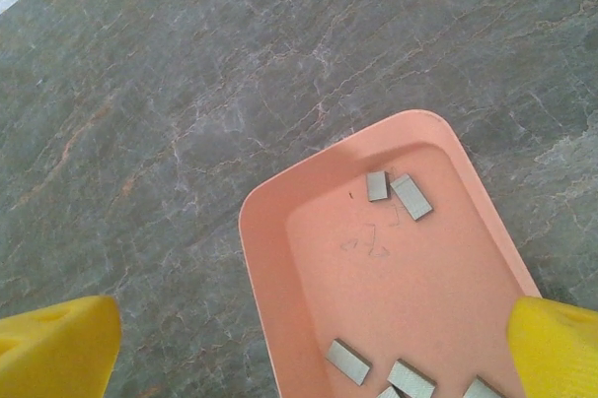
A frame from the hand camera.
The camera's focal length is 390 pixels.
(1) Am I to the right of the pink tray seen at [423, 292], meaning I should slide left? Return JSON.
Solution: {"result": false}
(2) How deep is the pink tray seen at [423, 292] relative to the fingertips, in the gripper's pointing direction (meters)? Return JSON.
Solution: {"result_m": 0.094}
